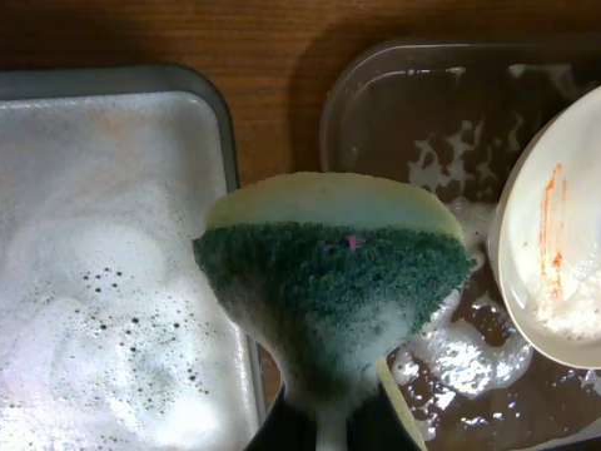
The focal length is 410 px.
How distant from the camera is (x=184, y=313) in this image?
0.229m

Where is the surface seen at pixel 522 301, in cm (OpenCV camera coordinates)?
(14.5, 5.0, 25.3)

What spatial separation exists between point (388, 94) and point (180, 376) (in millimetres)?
195

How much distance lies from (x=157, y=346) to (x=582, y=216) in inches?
10.63

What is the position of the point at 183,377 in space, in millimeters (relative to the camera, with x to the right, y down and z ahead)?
(-66, 86, 237)

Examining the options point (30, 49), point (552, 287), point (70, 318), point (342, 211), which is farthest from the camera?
point (552, 287)

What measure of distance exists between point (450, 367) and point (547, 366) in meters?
0.076

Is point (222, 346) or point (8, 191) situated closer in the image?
point (8, 191)

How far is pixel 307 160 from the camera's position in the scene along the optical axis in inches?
8.69

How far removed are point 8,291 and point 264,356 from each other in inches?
5.33

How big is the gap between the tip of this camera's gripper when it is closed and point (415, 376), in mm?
186

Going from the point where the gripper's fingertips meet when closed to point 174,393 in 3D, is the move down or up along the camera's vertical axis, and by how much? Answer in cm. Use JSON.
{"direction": "down", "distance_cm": 6.2}

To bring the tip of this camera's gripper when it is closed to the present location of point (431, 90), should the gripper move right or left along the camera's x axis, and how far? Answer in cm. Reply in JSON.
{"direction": "right", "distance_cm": 6.4}

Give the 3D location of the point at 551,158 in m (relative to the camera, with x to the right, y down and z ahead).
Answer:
(0.151, -0.040, 0.231)

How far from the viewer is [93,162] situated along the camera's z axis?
0.207 meters

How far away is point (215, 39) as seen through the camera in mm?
203

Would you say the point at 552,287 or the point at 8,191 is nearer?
the point at 8,191

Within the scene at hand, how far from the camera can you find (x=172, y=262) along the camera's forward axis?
0.222 metres

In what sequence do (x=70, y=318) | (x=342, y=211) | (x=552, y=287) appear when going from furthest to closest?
(x=552, y=287) → (x=70, y=318) → (x=342, y=211)

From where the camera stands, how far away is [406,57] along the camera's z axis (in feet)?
0.692

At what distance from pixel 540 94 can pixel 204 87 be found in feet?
0.615

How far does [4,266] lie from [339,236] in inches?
8.28

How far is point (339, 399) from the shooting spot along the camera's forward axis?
0.072m

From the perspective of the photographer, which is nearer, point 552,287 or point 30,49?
point 30,49

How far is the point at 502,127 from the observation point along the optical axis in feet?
0.741

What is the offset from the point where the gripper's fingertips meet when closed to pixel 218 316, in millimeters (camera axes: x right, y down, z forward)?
(-53, 17, 136)

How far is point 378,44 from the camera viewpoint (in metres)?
0.209
